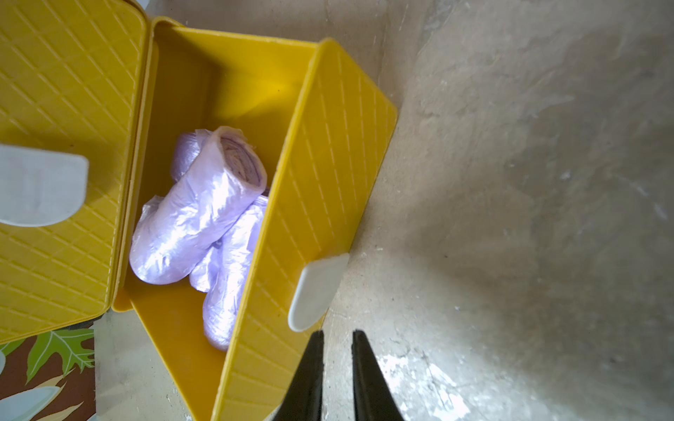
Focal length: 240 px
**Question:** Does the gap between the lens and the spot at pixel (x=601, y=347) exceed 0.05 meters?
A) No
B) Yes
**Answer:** B) Yes

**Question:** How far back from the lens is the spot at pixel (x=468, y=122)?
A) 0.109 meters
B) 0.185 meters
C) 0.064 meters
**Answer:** A) 0.109 meters

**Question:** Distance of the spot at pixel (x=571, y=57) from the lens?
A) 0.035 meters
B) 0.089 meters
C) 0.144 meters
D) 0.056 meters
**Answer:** B) 0.089 meters

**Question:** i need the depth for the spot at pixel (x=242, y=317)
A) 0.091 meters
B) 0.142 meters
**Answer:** A) 0.091 meters

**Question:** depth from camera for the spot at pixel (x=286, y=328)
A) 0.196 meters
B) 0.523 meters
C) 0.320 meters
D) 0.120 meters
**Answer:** D) 0.120 meters

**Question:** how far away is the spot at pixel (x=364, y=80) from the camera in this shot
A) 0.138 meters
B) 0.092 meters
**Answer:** B) 0.092 meters

